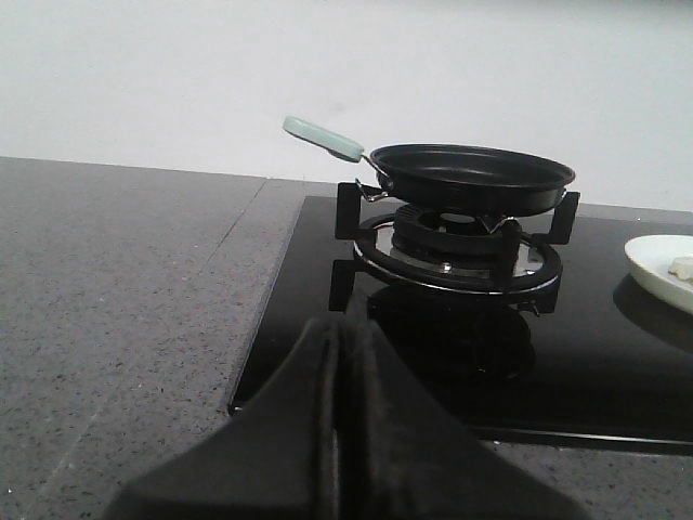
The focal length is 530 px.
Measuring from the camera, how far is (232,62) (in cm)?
68.7

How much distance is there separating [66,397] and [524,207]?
31.6cm

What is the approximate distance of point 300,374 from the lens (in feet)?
0.31

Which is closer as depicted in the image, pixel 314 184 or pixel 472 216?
pixel 472 216

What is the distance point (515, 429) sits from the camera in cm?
25.4

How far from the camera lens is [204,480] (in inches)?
2.33

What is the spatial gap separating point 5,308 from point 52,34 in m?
0.48

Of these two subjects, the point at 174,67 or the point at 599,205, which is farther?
the point at 599,205

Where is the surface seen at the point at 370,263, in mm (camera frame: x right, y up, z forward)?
(19, -23, 430)

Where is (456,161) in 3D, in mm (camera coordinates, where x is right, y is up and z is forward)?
(107, 73, 524)

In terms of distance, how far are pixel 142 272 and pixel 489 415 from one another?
0.896ft

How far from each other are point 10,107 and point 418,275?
2.035ft

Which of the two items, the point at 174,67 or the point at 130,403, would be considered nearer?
the point at 130,403

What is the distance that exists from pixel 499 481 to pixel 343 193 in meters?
0.38

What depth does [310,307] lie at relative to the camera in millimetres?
361

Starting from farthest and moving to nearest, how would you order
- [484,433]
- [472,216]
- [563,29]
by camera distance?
[563,29], [472,216], [484,433]

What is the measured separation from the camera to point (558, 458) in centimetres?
24.4

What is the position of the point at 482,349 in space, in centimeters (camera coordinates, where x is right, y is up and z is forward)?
(8.2, -6.9, 32.3)

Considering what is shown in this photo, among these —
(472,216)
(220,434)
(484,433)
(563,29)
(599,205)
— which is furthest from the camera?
(599,205)

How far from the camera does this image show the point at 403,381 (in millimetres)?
92

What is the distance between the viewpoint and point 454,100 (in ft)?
2.30

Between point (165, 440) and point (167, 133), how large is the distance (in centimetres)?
56.1

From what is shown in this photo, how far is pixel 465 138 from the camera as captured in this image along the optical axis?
2.361 feet
